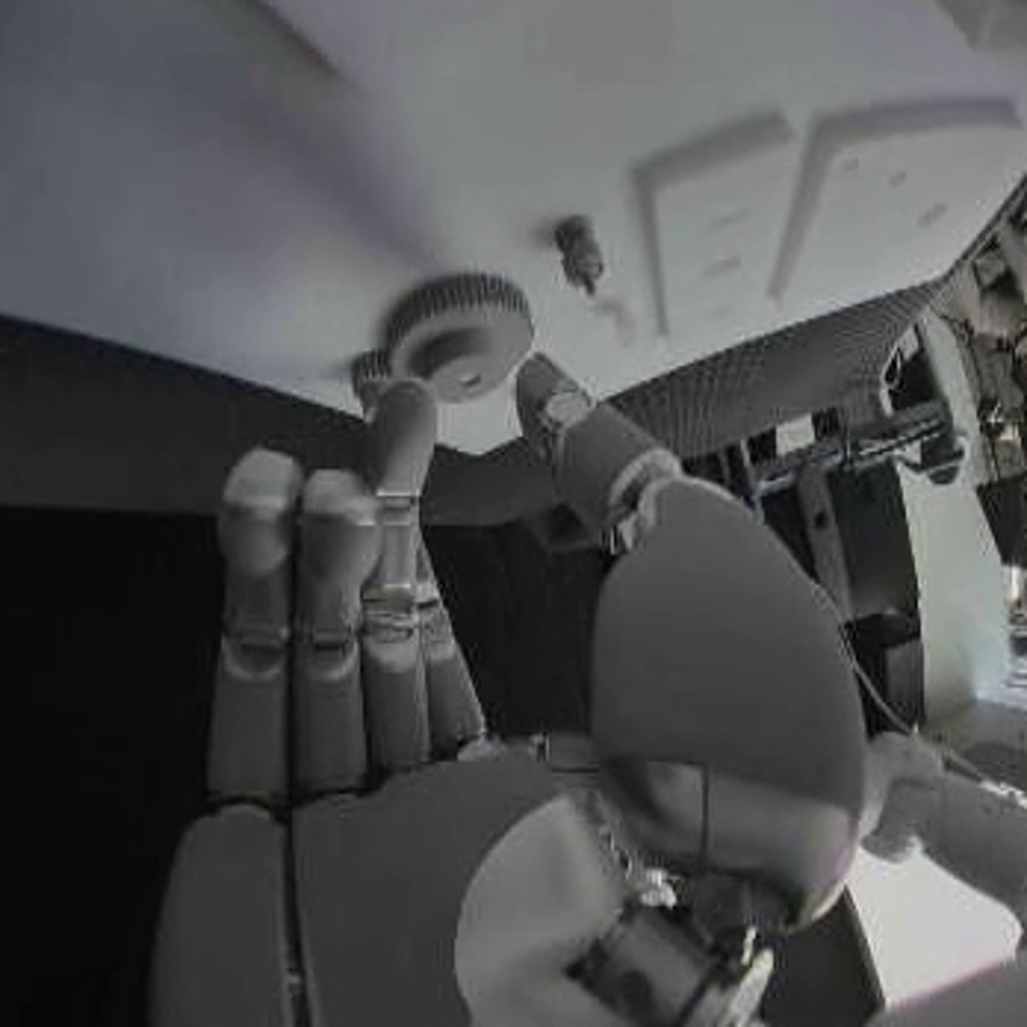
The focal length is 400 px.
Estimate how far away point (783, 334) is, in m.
0.223
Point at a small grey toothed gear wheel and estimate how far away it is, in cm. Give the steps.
Position in the image: (461, 334)
Edge pixels: (460, 275), (460, 399)
Apparent size = 399 - 275 = 124 px
True size ≈ 4.2 cm
Distance from the camera = focal length × true size / apparent size = 400 × 4.2 / 124 = 13.5 cm
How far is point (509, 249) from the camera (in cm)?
12.2
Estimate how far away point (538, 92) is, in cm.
7.2
